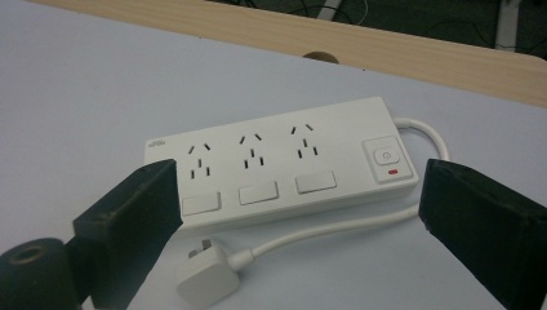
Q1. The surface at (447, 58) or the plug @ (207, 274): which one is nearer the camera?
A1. The plug @ (207, 274) sits closer.

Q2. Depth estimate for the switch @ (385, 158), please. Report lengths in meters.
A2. Around 0.214 meters.

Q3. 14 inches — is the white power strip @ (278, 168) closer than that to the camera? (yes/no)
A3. yes

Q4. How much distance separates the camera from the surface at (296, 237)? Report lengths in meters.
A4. It's 0.196 meters away.

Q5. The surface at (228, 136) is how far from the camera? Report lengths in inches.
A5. Roughly 9.5 inches from the viewpoint.

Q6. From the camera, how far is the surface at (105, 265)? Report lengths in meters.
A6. Close to 0.062 meters.

